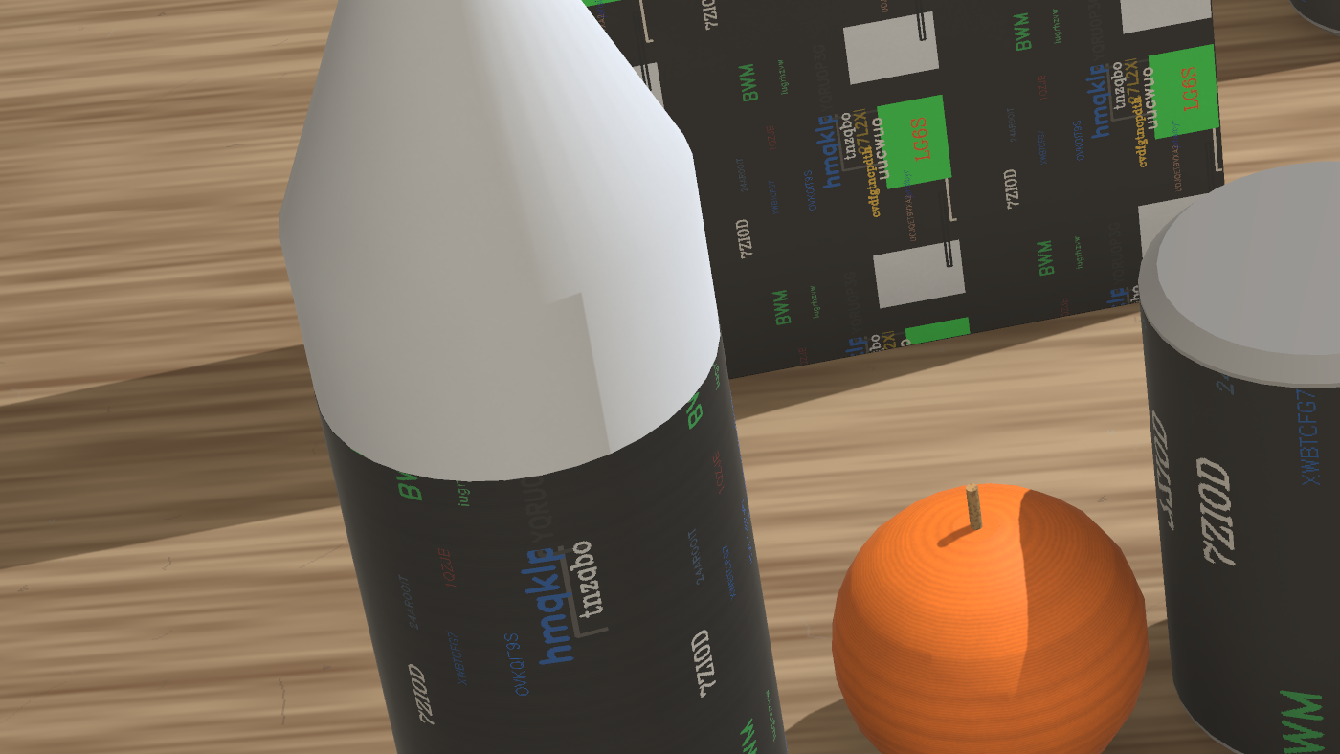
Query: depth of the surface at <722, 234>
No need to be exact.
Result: about 102 centimeters
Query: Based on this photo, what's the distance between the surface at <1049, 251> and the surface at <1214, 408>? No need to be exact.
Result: about 18 centimeters
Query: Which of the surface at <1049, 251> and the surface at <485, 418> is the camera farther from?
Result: the surface at <1049, 251>
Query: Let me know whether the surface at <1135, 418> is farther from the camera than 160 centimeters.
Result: nope
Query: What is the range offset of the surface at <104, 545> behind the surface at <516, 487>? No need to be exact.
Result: about 25 centimeters
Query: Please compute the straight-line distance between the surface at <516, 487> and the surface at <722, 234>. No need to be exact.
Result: about 25 centimeters
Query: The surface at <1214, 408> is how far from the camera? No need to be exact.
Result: about 86 centimeters
